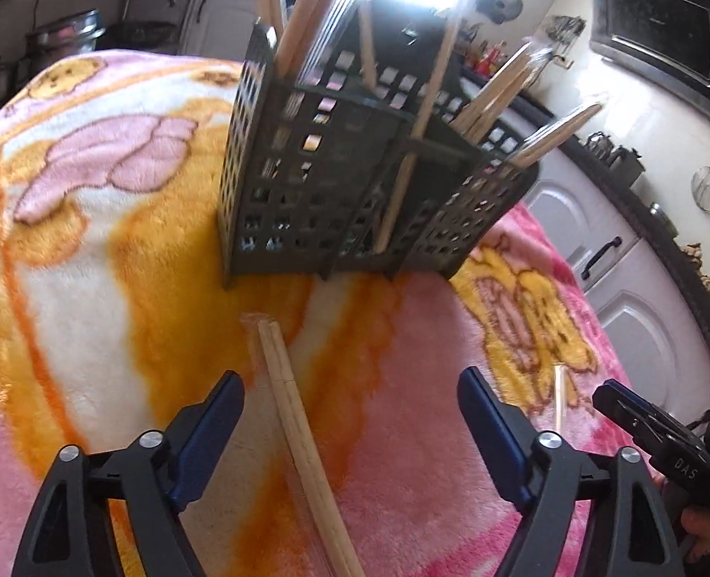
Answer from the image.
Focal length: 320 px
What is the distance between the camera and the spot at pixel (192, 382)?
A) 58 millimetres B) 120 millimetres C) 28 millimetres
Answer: B
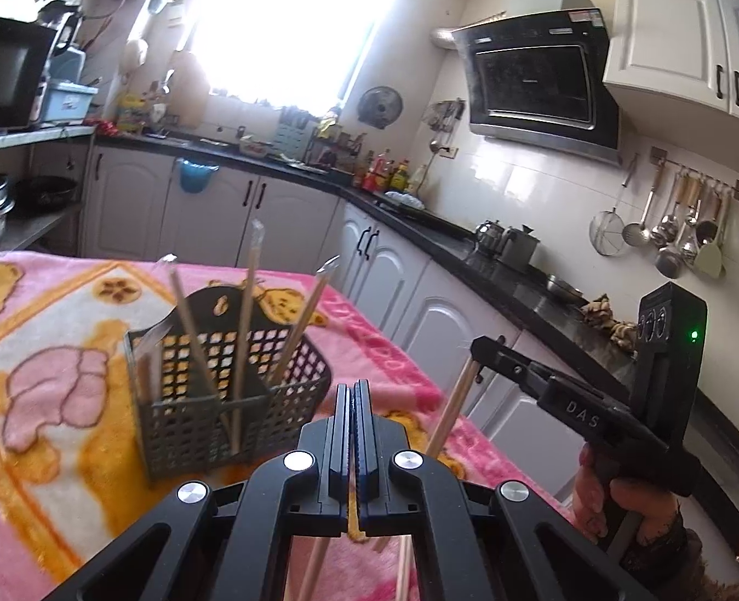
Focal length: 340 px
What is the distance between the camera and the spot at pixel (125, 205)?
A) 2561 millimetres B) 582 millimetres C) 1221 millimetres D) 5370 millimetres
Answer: C
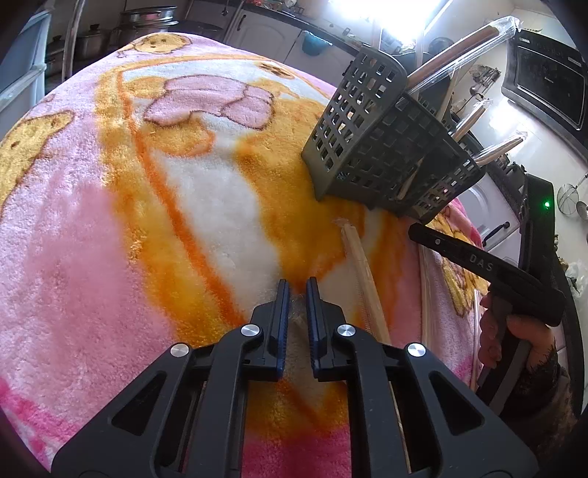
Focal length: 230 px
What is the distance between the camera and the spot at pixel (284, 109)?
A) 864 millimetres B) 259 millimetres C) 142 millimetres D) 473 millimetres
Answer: B
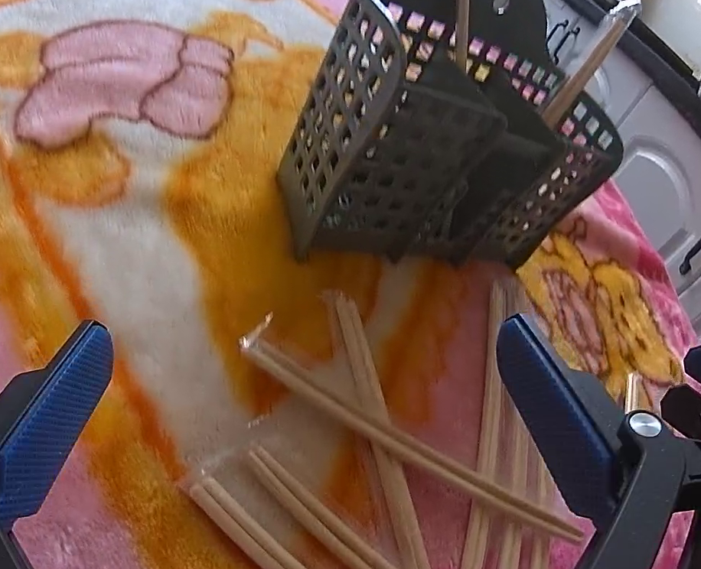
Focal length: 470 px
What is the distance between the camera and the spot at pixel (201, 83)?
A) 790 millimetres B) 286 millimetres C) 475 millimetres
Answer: B
